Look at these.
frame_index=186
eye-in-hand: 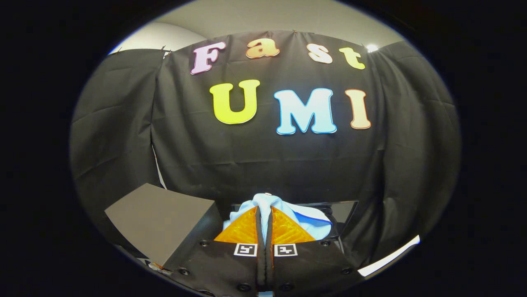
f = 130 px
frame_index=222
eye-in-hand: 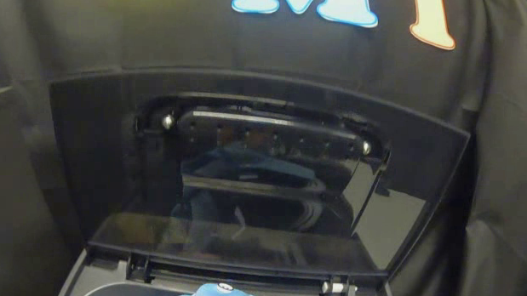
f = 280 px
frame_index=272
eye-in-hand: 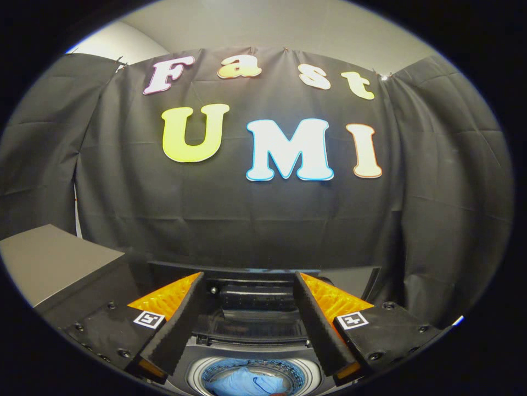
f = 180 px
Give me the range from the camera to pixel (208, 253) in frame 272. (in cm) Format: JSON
{"answer_cm": 72}
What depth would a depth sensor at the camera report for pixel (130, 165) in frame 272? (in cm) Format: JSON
{"answer_cm": 64}
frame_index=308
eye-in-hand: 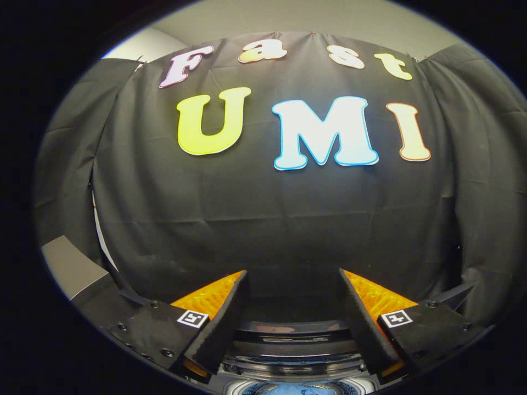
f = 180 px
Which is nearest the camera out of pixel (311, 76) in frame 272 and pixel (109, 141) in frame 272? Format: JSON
{"answer": "pixel (109, 141) in frame 272"}
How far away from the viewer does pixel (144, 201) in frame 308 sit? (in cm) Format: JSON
{"answer_cm": 63}
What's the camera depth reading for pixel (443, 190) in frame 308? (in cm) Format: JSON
{"answer_cm": 45}
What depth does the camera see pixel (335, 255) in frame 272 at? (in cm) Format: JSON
{"answer_cm": 71}
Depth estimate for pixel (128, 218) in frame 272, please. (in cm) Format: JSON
{"answer_cm": 65}
